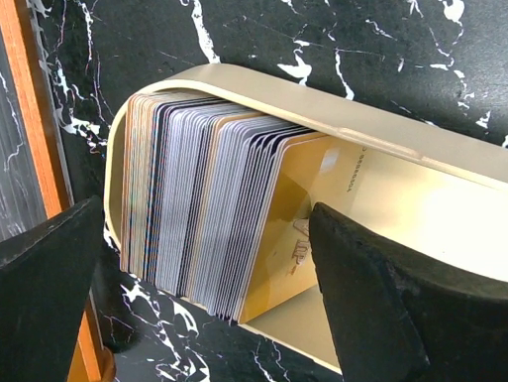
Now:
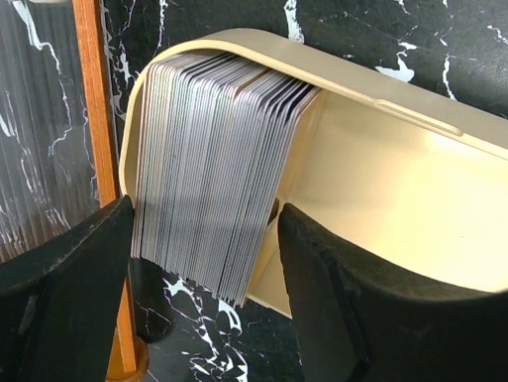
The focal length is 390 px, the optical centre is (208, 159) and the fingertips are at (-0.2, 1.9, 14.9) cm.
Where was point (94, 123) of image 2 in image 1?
[32, 134]
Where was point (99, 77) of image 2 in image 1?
[31, 90]
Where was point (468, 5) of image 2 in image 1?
[346, 2]
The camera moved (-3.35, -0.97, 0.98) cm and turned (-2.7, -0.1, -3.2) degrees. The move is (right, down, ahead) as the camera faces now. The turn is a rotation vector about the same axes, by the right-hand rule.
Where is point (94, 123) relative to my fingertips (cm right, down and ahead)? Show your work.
In image 1: (32, 134)
Lens distortion: small
Corrected for the turn = (32, 134) rotated by (2.7, 0.1, 3.2) degrees = (34, 106)
Disparity in x = 34 - 94 = -60 px
Pixels from centre = 34 - 208 = -174 px
Depth = (focal length * move right - pixels from centre * move ahead) / disparity = (390 * (-3.35) - (-174) * 0.98) / (-60) = (-1306.5 - (-170.52)) / (-60) = -1135.98 / (-60) = 18.9 cm
Right of the camera = (x - centre x) * depth / focal length = (94 - 208) * 18.9 / 390 = -5.5 cm
Down from the camera = (y - centre y) * depth / focal length = (123 - 159) * 18.9 / 390 = -1.7 cm
From the fingertips = (right, down, depth) - fingertips = (-5.5, -1.7, 18.9) - (-0.2, 1.9, 14.9) = (-5.3, -3.6, 4.0) cm
Between the fingers? no
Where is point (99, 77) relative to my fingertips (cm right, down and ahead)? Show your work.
In image 1: (31, 90)
Lens distortion: small
Corrected for the turn = (31, 90) rotated by (2.7, 0.1, 3.2) degrees = (35, 61)
Disparity in x = 35 - 99 = -64 px
Pixels from centre = 35 - 208 = -173 px
Depth = (focal length * move right - pixels from centre * move ahead) / disparity = (390 * (-3.35) - (-173) * 0.98) / (-64) = (-1306.5 - (-169.54)) / (-64) = -1136.96 / (-64) = 17.8 cm
Right of the camera = (x - centre x) * depth / focal length = (99 - 208) * 17.8 / 390 = -5.0 cm
Down from the camera = (y - centre y) * depth / focal length = (77 - 159) * 17.8 / 390 = -3.7 cm
From the fingertips = (right, down, depth) - fingertips = (-5.0, -3.7, 17.8) - (-0.2, 1.9, 14.9) = (-4.8, -5.6, 2.9) cm
Between the fingers? no
